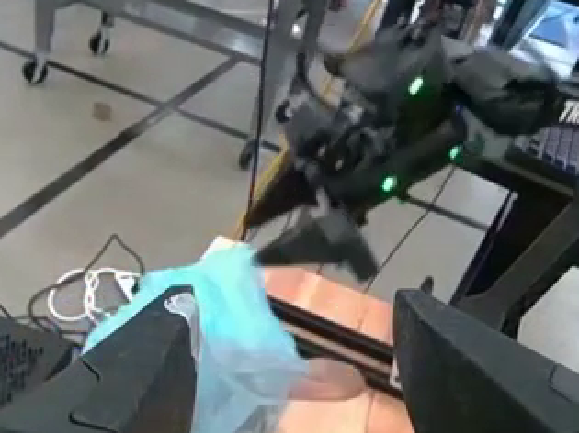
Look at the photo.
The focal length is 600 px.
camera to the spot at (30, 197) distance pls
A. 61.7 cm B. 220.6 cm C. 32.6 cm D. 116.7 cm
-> B. 220.6 cm
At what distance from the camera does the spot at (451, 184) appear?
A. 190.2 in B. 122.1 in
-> B. 122.1 in
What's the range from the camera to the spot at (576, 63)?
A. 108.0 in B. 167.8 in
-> B. 167.8 in
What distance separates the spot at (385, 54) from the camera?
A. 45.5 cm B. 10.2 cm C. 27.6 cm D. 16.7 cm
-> A. 45.5 cm
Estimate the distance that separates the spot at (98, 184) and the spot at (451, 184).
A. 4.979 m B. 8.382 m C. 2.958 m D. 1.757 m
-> D. 1.757 m
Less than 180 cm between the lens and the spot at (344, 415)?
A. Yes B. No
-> A. Yes
